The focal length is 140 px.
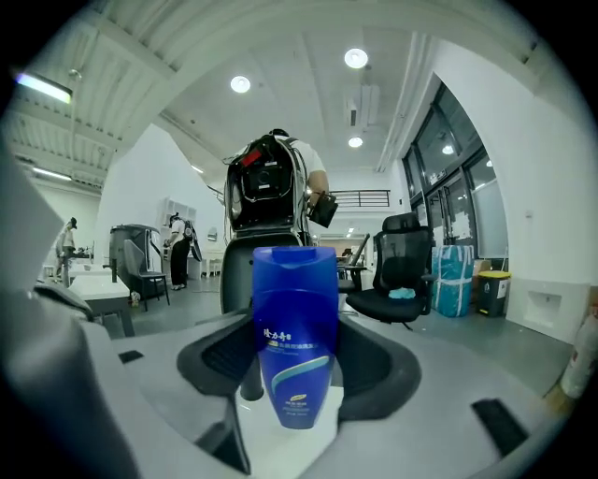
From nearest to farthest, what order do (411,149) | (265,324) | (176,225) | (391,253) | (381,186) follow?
(265,324)
(391,253)
(176,225)
(411,149)
(381,186)

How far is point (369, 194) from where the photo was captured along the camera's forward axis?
208.40 inches

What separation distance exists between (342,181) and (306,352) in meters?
6.480

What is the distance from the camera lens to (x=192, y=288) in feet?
7.557

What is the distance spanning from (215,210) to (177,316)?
3587mm

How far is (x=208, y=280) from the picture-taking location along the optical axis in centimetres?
322.0

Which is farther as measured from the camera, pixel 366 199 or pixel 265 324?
pixel 366 199

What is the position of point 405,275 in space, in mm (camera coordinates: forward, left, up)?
(965, -848, -243)

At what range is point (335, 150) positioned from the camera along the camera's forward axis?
5.047 meters

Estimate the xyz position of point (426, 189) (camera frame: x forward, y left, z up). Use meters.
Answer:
(2.993, -3.548, 1.550)

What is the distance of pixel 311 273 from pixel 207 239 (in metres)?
4.435

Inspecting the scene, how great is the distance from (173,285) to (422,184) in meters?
6.482

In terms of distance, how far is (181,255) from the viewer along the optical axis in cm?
224.4

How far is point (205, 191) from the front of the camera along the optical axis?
3514 millimetres

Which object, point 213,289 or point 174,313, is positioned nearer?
point 174,313

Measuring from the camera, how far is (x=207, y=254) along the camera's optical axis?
355.6cm

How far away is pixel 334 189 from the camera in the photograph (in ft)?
18.732

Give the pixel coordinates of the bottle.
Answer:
(296,338)
